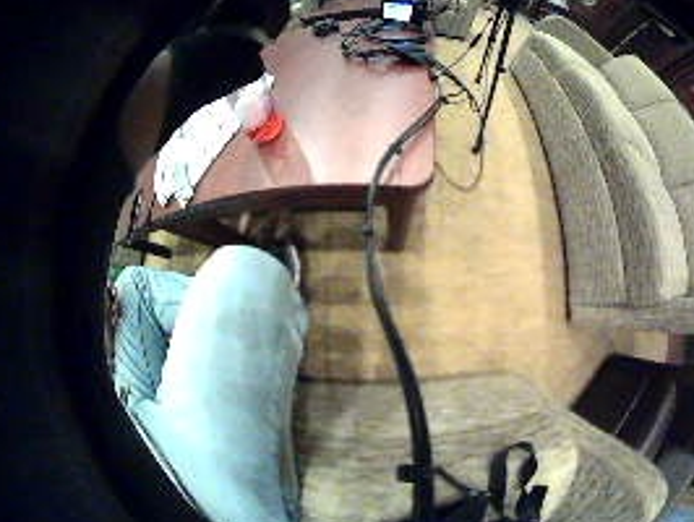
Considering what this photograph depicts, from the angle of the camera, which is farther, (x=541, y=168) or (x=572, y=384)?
(x=541, y=168)

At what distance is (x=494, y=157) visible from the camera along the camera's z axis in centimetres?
63.4

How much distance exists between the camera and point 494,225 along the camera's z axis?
58.4 centimetres

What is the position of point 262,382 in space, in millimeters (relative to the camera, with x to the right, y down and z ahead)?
(-89, 110, 176)

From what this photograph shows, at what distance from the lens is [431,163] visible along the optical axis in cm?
26.1

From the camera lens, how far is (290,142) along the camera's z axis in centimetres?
30.7

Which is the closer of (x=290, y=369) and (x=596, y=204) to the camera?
(x=290, y=369)

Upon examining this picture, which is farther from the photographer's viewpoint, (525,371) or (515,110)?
(515,110)

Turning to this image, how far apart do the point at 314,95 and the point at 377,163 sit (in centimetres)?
22.6

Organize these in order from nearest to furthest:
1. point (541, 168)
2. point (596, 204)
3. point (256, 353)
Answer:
point (256, 353)
point (596, 204)
point (541, 168)

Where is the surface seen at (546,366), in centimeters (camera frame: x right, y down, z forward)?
(62.8, 36.3, 42.1)

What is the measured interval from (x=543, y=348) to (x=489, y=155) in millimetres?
766

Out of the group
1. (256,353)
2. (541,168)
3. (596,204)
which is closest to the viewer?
(256,353)

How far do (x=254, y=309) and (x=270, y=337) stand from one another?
0.033 meters

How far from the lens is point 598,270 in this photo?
308mm

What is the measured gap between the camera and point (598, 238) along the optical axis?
30.9cm

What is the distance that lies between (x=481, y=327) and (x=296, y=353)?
54.1 centimetres

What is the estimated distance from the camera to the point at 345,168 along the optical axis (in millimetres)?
275

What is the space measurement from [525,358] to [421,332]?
36.9cm

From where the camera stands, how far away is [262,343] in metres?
0.197

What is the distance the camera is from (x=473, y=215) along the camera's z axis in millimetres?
610

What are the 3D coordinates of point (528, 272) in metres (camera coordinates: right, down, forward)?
(0.583, 0.035, 0.519)

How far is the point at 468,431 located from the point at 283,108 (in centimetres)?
66.2
